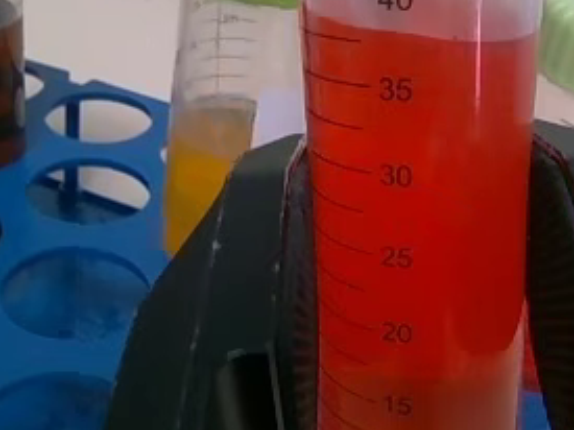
[request] Depth of the surface at column 529, row 303 from the viewer, in centimeters? Just the number.
[reply] 9.2
[request] Give the depth of the surface at column 295, row 261 relative to the camera. Report lengths in centimeters. Just the number.
[reply] 7.7
[request] what is distance between the surface at column 295, row 261 and the surface at column 376, row 408
Report lengths in centimeters. Just the number.
[reply] 2.9
[request] Looking at this photo, what's the depth of the surface at column 255, row 255, in centimeters? Just the number.
[reply] 7.4
[request] Depth to the surface at column 376, row 408, please. Report lengths in centimeters. Just the number.
[reply] 9.7
